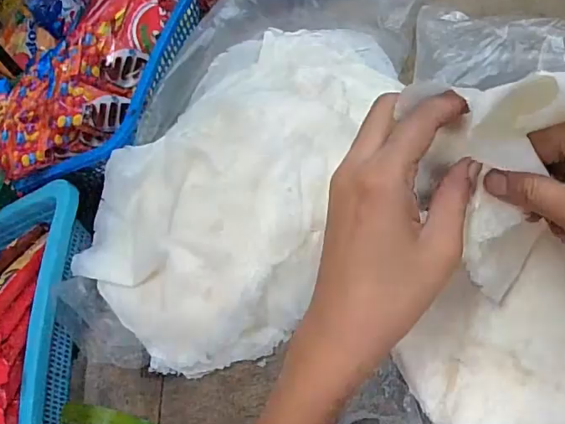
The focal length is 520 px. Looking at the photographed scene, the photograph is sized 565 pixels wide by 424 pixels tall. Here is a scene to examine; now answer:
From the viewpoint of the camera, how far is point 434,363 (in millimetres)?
278

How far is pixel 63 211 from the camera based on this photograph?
43.9cm

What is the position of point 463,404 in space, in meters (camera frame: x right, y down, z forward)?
(0.098, 0.107, 0.259)

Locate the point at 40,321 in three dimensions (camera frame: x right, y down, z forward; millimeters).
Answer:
(-209, 74, 391)

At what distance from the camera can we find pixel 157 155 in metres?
0.430

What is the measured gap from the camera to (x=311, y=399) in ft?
0.748

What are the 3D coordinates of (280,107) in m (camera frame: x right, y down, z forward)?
(-0.005, -0.085, 0.419)

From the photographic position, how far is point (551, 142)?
22.3 cm

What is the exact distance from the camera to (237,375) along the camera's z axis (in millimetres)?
352

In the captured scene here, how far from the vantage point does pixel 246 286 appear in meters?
0.342

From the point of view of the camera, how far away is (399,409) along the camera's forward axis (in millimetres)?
280

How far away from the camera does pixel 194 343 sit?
363 mm
